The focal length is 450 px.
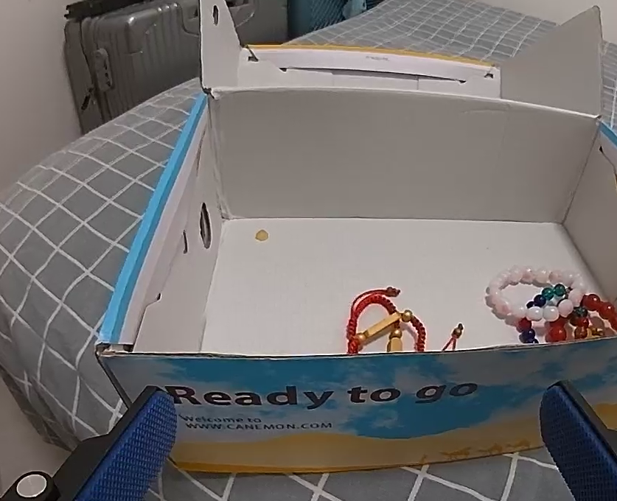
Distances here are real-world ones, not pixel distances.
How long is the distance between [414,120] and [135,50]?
1.843ft

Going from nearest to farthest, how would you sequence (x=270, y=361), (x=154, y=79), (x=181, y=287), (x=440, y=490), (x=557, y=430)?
(x=557, y=430) → (x=270, y=361) → (x=440, y=490) → (x=181, y=287) → (x=154, y=79)

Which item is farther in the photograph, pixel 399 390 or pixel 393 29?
pixel 393 29

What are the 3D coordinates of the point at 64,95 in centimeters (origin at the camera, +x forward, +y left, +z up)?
(83.6, 53.2, 33.4)

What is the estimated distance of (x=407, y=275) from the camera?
0.344 metres

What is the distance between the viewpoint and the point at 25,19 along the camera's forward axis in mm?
676

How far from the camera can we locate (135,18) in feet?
2.143

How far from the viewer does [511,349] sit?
0.154 metres

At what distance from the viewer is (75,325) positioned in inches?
12.37

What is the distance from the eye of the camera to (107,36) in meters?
0.674

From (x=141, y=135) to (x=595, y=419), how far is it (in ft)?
1.767

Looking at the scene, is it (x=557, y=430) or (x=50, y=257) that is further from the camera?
(x=50, y=257)

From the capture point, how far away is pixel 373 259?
0.356 metres

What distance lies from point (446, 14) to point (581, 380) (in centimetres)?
115.4

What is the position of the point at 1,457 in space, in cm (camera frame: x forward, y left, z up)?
(74.9, 68.8, -43.6)

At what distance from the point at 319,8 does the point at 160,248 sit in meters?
0.995

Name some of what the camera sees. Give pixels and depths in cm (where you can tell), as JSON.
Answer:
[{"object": "red bead bracelet", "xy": [604, 318]}, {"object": "pink-and-white bead bracelet", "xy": [537, 292]}, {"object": "red cord bracelet", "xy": [386, 326]}, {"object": "cardboard box", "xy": [419, 410], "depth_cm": 18.1}]

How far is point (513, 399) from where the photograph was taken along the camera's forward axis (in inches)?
7.13
